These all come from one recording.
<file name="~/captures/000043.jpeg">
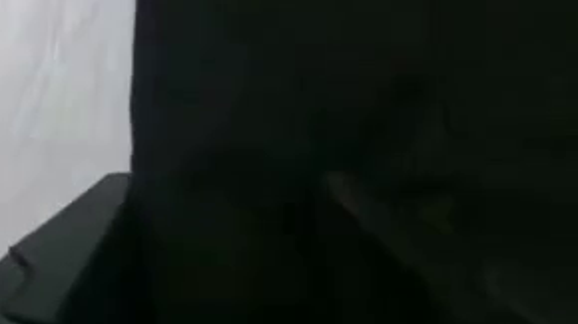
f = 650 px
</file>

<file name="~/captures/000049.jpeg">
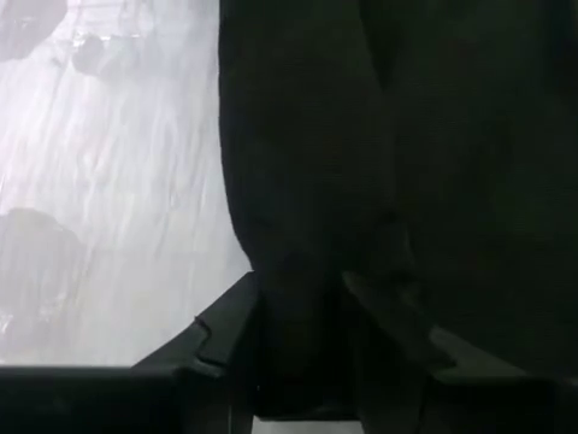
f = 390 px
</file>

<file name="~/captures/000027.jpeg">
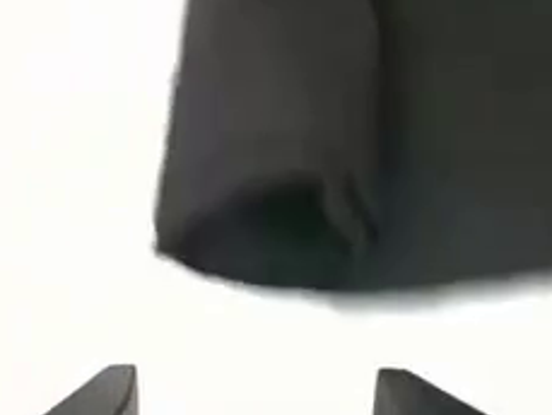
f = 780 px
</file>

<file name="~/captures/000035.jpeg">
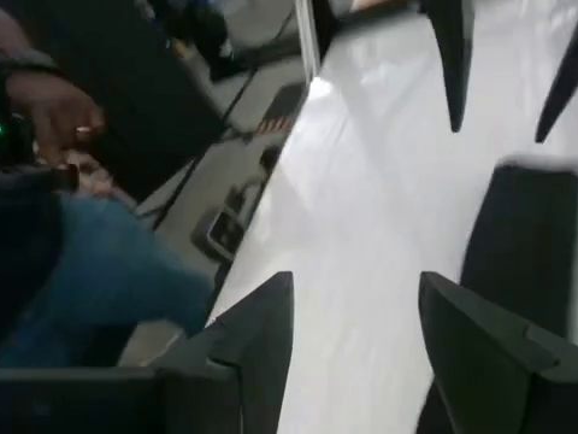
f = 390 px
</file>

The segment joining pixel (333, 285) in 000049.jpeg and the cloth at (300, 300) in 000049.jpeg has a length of 11 mm.
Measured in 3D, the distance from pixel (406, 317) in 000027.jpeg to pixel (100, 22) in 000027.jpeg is 154 mm.
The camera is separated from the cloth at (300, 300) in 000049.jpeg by 103 mm.
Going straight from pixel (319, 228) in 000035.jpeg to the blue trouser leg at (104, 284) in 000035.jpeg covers 651 mm.
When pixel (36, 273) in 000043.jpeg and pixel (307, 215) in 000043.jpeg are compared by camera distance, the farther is pixel (307, 215) in 000043.jpeg.
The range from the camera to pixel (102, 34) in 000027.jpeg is 253 mm.
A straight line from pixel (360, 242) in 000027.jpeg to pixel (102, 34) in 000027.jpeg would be 130 mm long.
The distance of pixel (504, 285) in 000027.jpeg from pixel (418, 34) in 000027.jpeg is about 58 mm.
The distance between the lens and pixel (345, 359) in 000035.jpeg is 282 mm.
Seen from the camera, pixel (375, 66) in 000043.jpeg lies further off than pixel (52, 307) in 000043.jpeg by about 62 mm.
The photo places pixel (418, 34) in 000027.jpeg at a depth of 171 mm.
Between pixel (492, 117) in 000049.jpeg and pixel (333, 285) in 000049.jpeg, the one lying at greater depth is pixel (492, 117) in 000049.jpeg.
